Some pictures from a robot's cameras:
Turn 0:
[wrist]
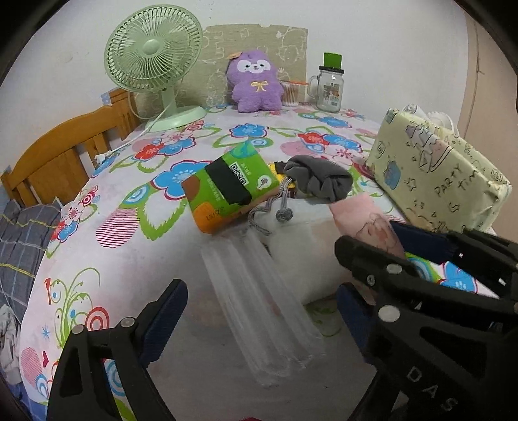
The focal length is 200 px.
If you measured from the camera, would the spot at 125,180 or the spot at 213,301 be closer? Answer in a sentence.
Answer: In the comparison between the spot at 125,180 and the spot at 213,301, the closer to the camera is the spot at 213,301.
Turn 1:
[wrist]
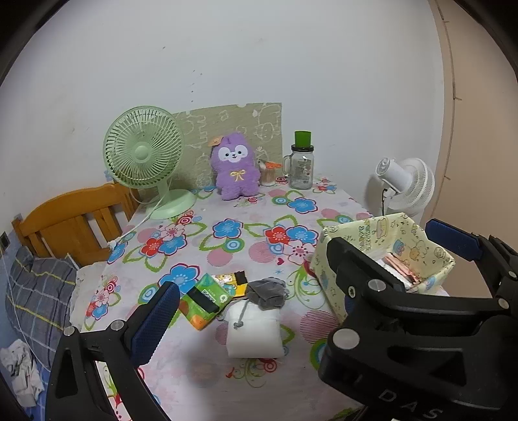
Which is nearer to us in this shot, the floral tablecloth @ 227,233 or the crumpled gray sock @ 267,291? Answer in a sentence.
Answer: Out of the floral tablecloth @ 227,233 and the crumpled gray sock @ 267,291, closest to the camera is the crumpled gray sock.
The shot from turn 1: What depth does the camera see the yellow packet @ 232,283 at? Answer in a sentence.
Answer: The yellow packet @ 232,283 has a depth from the camera of 306 mm.
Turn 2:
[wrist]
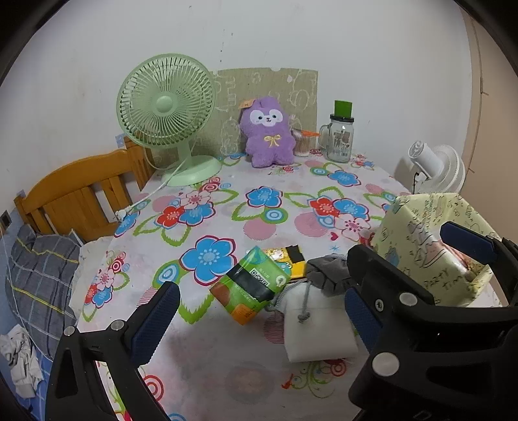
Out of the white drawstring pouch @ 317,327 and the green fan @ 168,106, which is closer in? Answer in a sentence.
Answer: Weighing the white drawstring pouch @ 317,327 against the green fan @ 168,106 for camera distance, the nearer is the white drawstring pouch.
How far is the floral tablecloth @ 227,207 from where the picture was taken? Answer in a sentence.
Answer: The range from the camera to the floral tablecloth @ 227,207 is 380 mm.
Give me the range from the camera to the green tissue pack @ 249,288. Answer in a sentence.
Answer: The green tissue pack @ 249,288 lies at roughly 196 mm from the camera.
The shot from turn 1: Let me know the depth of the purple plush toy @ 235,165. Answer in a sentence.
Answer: The estimated depth of the purple plush toy @ 235,165 from the camera is 574 mm.
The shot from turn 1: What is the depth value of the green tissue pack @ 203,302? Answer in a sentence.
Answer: Seen from the camera, the green tissue pack @ 203,302 lies at a depth of 260 mm.
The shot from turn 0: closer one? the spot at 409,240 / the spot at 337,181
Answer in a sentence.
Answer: Comparing the spot at 409,240 with the spot at 337,181, the nearer to the camera is the spot at 409,240.
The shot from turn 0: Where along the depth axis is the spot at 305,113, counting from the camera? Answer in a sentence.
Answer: Relative to the camera, the spot at 305,113 sits at a depth of 451 mm.
